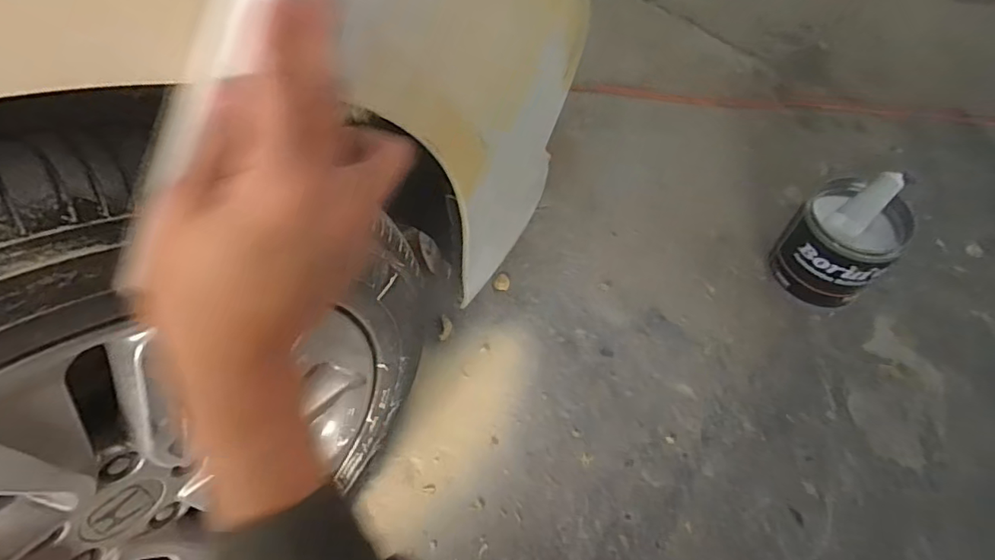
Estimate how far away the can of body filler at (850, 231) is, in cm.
88.2
